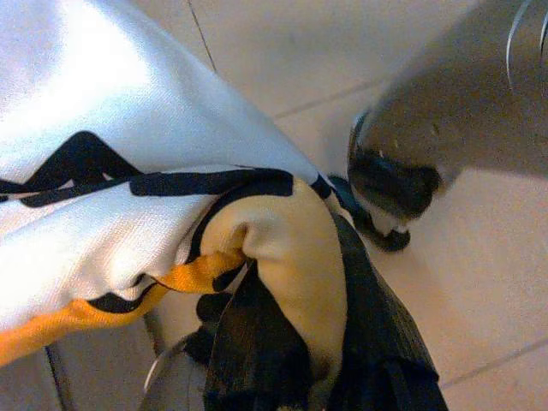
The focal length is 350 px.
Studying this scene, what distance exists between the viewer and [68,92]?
3.95 inches

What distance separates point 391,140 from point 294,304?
9.47 inches

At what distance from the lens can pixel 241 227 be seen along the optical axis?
6.4 cm

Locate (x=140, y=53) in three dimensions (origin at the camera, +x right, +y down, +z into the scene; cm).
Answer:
(-4.0, -4.5, 10.1)

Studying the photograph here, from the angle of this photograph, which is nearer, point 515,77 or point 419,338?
point 419,338

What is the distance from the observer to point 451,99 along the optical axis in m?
0.20

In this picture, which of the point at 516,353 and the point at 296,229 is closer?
the point at 296,229

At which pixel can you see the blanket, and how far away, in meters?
(275, 232), 0.062 meters

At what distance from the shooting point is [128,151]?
9.6 cm

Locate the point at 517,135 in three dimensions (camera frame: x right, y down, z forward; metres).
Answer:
(0.122, -0.036, 0.177)

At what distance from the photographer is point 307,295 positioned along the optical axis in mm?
60

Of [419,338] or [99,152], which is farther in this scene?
[99,152]

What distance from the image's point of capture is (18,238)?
74 mm

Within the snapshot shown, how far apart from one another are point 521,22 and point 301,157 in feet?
0.43

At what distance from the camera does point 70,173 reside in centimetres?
9.3

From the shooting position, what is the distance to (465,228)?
2.083 ft

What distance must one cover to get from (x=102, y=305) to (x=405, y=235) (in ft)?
1.94
